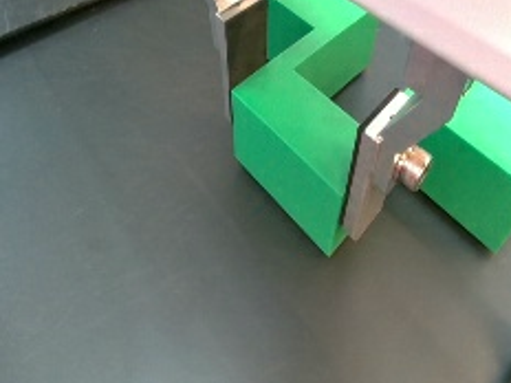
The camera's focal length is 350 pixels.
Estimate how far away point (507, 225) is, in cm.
15.1
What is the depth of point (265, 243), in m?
0.153
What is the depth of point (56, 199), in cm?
15.9
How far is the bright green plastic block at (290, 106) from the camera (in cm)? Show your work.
Actual span ≈ 5.2 cm
Edges: (233, 98), (348, 115)
Span in pixels = √((348 - 233)² + (115 - 98)²) = 116 px
Distance = focal length · actual span / span in pixels = 350 · 5.2 / 116 = 15.7 cm
